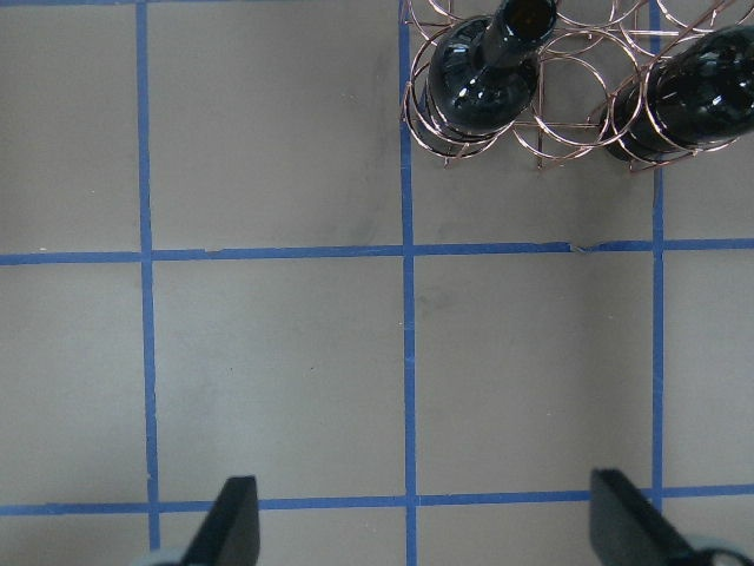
Question: In its own camera frame, must the tool tip rise or drop to point straight at the bottle near x=700, y=93?
Answer: up

Question: To get my fingers lined up with the bottle near x=700, y=93, which way and how far do I move sideways, in centimeters? Roughly is fine. Digits only. Count right as positive.
Answer: +20

Question: how far do I still have to push forward to be even with the bottle near x=700, y=93
Answer in centimeters. Roughly is fine. Digits only.
Answer: 21

